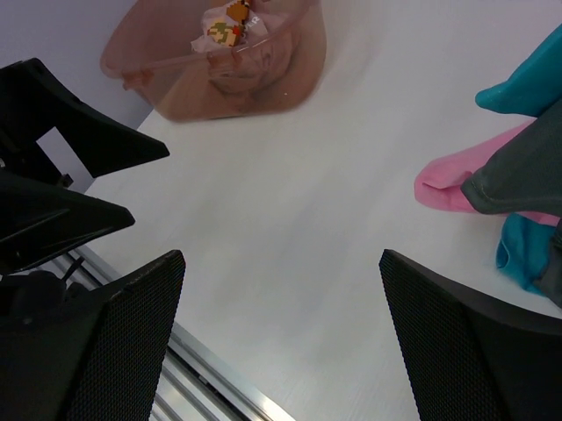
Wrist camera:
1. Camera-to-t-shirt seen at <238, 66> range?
49.2 centimeters
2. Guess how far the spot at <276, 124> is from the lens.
61.1 centimeters
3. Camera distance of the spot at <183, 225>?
57.6 centimeters
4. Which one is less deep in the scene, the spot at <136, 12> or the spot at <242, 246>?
The spot at <242, 246>
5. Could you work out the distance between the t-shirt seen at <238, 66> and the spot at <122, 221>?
35.6 centimeters
